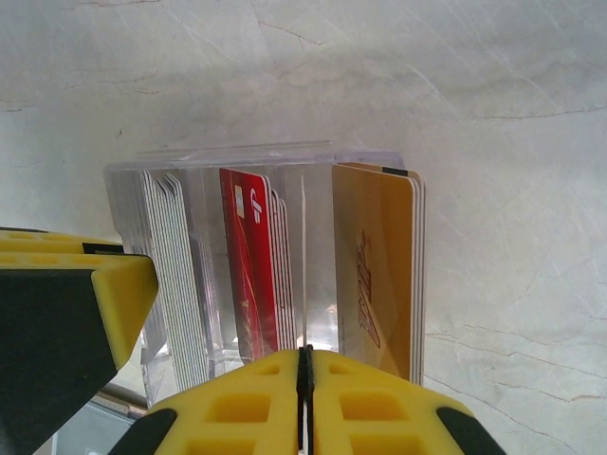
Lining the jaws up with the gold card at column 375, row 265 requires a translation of 2.0 cm to the right and 1.6 cm up.
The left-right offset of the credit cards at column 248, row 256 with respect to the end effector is 1.9 cm to the left.
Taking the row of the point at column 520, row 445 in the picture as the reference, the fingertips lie above it.
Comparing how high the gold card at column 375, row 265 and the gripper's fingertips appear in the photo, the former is higher.
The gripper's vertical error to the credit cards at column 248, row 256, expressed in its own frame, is 0.8 cm up.
